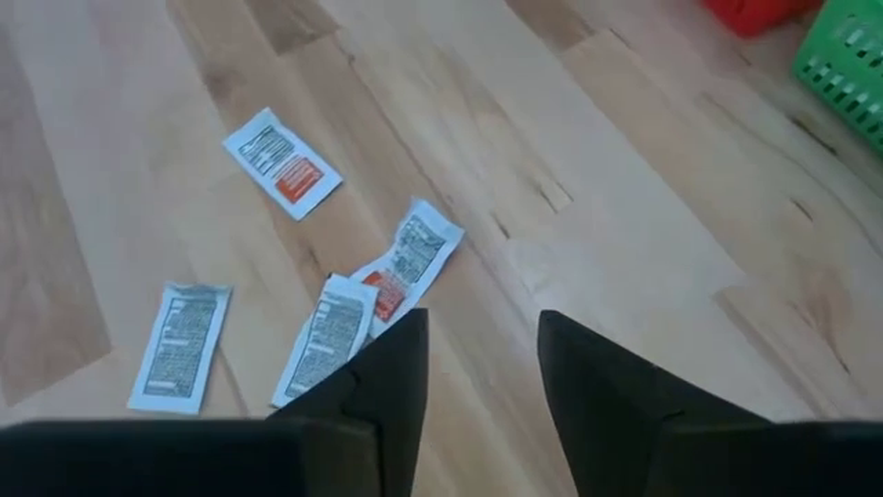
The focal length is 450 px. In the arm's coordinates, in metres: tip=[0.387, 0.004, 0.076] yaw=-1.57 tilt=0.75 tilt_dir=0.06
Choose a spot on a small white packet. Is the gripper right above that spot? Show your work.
Small white packet: pixel (295, 177)
Where the gripper would land: (481, 371)
Error right in the image ≈ -0.090 m
Error up in the image ≈ 0.095 m
Image right, in the arm's axes = (cos(yaw), sin(yaw)) = (cos(-1.57), sin(-1.57)) = (0.001, -1.000)
Image up, in the arm's axes = (-sin(yaw), cos(yaw)) = (1.000, 0.001)
Move = error right · image right + error up · image up = -0.090 · (0.001, -1.000) + 0.095 · (1.000, 0.001) = (0.095, 0.090) m
New position = tip + move = (0.387, 0.004) + (0.095, 0.090) = (0.482, 0.094) m
Length of the move = √(0.095² + 0.090²) = 0.131 m
Lined up (within 0.02 m)? 0.131 ≥ 0.02, so no
